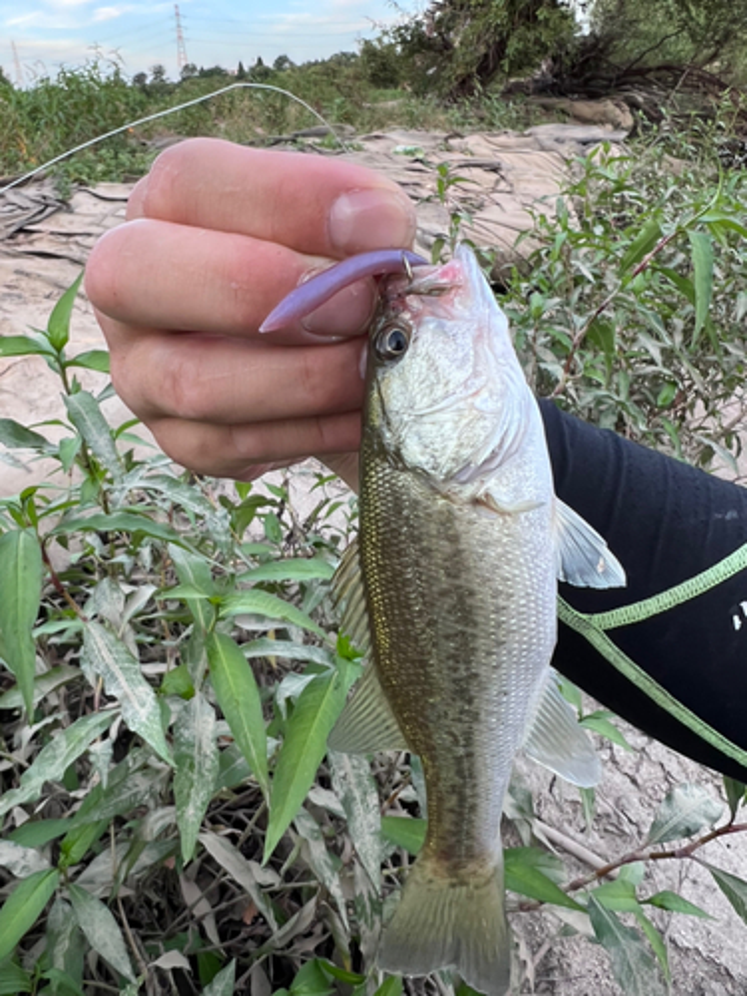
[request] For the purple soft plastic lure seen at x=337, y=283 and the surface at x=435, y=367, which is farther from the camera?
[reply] surface at x=435, y=367
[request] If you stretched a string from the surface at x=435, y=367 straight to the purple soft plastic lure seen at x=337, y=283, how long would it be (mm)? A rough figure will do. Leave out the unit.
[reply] 46
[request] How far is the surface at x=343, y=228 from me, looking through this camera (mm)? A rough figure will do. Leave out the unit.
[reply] 221
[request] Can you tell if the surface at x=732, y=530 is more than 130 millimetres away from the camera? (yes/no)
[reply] yes
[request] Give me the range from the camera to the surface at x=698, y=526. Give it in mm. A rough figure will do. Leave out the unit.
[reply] 277
